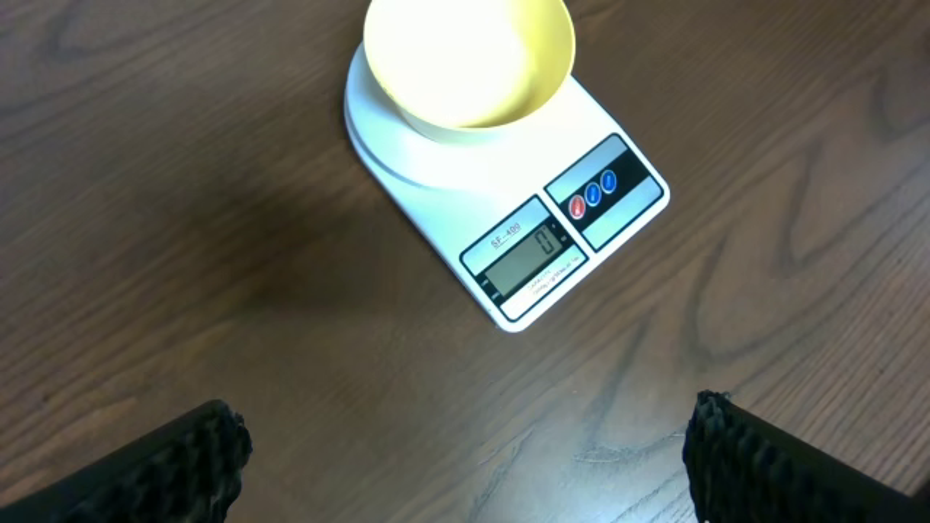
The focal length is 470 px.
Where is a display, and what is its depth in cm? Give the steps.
Location: (538, 249)
Endpoints: (494, 283), (554, 235)
Size in the image = √((554 − 494)² + (283 − 235)²) = 77 px
Real size ≈ 5.1 cm
Distance from the camera = focal length × real size / size in the image = 470 × 5.1 / 77 = 31.1 cm
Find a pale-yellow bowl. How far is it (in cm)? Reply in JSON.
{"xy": [470, 57], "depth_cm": 30.8}
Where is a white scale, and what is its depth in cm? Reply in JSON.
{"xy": [525, 202], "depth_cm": 30.7}
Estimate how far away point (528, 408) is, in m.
0.300
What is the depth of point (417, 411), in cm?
29.6
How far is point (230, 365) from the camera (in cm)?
29.7
